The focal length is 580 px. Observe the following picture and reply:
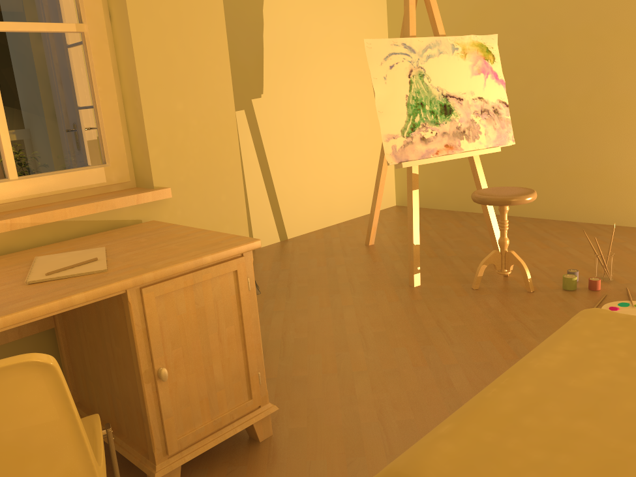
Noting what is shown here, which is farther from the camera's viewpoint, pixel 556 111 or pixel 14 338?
pixel 556 111

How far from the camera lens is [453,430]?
1269 millimetres

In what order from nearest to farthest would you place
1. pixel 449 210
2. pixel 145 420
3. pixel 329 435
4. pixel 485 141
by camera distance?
pixel 145 420, pixel 329 435, pixel 485 141, pixel 449 210

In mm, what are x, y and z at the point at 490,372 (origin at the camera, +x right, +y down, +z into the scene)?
(706, 551, 2376)

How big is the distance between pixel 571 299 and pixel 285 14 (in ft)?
9.93

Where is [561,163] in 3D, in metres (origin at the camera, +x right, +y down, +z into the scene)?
(1.94, -0.60, 4.64)

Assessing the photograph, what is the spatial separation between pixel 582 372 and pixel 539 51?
374cm

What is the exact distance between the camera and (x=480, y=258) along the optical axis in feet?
12.8

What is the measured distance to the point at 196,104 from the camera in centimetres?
247

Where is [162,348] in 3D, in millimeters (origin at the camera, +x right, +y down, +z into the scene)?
(-453, 321, 1681)

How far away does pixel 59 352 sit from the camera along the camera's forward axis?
2.16m

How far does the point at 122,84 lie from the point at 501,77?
2477mm

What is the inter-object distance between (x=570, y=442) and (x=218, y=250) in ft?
3.56

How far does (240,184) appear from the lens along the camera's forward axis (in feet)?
8.81

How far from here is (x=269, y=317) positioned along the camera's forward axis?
317cm

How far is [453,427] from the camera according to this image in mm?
1280

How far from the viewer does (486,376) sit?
7.72 ft

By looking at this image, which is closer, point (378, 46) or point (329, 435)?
point (329, 435)

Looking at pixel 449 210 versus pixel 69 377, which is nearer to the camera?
pixel 69 377

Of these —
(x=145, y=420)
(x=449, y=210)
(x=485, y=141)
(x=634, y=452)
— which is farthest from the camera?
(x=449, y=210)

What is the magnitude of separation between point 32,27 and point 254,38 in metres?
2.47

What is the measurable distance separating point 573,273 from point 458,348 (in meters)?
1.12

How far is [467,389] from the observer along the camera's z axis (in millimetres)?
2259
